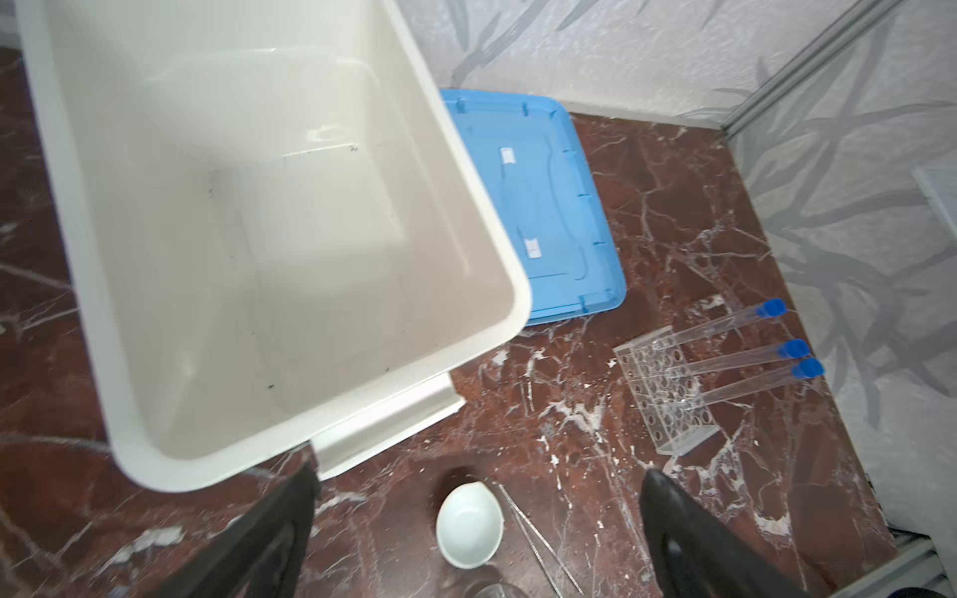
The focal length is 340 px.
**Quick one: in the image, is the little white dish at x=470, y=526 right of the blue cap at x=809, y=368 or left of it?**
left

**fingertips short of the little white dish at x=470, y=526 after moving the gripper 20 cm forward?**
no

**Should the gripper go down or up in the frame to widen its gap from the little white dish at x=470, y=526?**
up

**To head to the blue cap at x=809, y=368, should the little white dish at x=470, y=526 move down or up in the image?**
up

